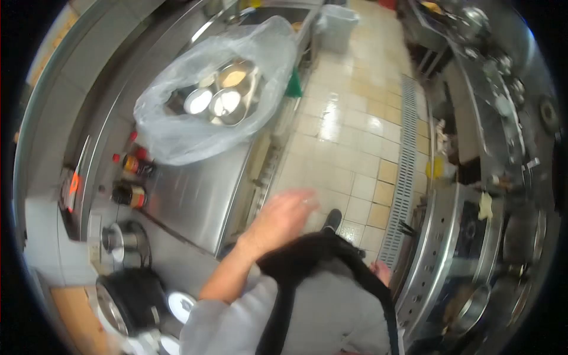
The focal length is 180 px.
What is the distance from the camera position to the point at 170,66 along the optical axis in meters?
0.419

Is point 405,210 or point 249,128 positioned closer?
point 249,128

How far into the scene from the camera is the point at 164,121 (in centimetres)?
49.2

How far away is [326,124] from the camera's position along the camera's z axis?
1.581 metres

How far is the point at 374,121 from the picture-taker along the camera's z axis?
1544mm

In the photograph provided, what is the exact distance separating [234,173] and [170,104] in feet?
1.316

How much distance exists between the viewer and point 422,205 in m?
1.356

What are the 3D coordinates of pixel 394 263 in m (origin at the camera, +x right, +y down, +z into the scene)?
(0.912, 0.795, 1.238)

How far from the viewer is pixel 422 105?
1497 millimetres

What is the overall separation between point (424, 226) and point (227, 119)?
1.184 metres

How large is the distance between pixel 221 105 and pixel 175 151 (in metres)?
0.230

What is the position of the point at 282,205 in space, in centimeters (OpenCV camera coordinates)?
(-1.2, 6.0, 32.1)

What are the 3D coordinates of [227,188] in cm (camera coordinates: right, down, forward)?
(-26.6, 7.0, 74.3)

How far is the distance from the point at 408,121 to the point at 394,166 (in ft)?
1.733

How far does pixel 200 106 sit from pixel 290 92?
0.770 m

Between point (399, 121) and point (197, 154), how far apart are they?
1763 millimetres

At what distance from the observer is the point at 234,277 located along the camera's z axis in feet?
0.987

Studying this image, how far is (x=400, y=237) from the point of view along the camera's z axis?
1315 mm

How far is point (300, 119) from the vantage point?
62.57 inches
